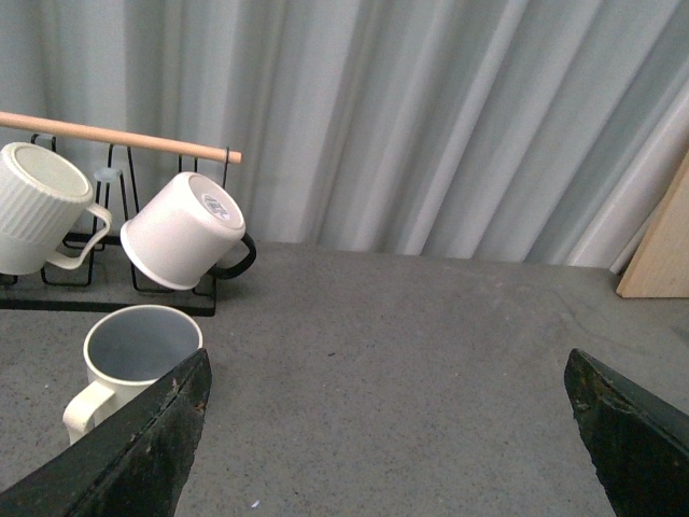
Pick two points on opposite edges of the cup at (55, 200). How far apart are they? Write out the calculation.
Real span ~ 10.8 cm
Opposite edges: (55, 154), (55, 265)
Span in pixels = 265 - 154 = 111 px
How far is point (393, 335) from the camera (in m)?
0.57
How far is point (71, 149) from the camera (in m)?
0.44
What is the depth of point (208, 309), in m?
0.49
